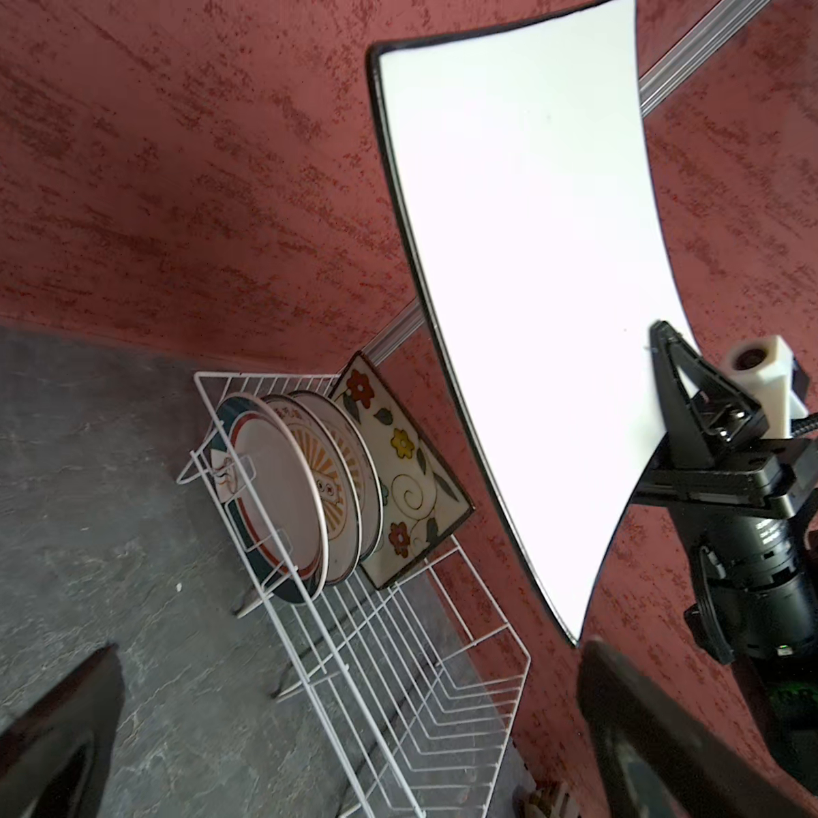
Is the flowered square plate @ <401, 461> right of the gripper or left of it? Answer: right
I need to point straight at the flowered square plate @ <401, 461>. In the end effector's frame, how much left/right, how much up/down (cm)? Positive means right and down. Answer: [6.3, 19.5]
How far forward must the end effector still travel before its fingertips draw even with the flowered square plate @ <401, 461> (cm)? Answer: 37.4
